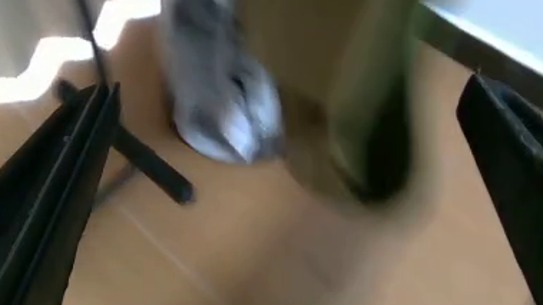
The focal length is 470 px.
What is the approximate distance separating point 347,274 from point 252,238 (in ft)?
0.57

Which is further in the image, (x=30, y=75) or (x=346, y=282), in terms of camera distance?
(x=30, y=75)

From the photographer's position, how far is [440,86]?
108.4 cm

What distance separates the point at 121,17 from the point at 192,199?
1.652 feet

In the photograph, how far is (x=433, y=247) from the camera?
88.0 centimetres

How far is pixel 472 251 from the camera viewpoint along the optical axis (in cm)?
88.7

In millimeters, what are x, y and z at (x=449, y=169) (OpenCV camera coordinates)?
(363, 32, 968)

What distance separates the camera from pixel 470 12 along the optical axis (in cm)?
109.2

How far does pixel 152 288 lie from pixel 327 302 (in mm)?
292

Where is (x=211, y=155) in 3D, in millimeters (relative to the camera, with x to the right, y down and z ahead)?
(-114, 2, 882)

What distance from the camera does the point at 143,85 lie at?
0.98 m

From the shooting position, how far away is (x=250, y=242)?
33.14 inches

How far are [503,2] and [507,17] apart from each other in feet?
0.13

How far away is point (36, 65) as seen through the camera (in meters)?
0.97

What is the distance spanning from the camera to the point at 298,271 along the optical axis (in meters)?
0.82

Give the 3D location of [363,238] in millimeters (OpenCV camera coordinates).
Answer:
(166, 153, 866)

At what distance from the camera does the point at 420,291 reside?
33.14 inches

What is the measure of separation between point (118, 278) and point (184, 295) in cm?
11.3

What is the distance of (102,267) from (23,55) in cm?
48.6
